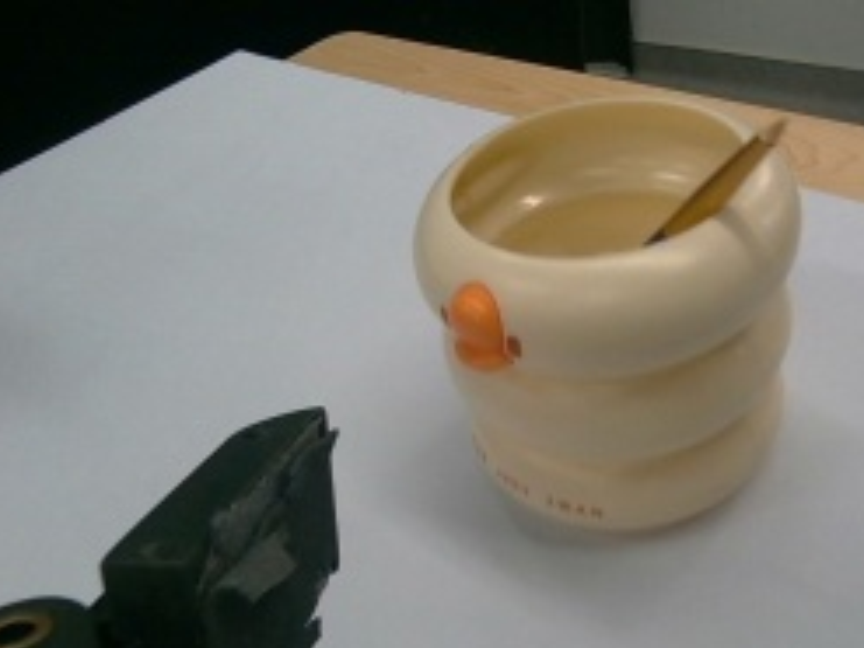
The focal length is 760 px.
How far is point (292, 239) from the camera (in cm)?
39.0
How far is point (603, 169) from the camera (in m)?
0.237
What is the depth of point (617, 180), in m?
0.238
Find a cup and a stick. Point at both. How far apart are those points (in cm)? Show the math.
Cup: pixel (606, 334), depth ≈ 17.4 cm
Stick: pixel (711, 183), depth ≈ 18.9 cm
Gap in the image plane ≈ 4.8 cm
Depth gap = 18.9 - 17.4 = 1.5 cm
Total distance = √(gap in the image plane² + depth gap²) = √(4.8² + 1.5²) = 5.0 cm
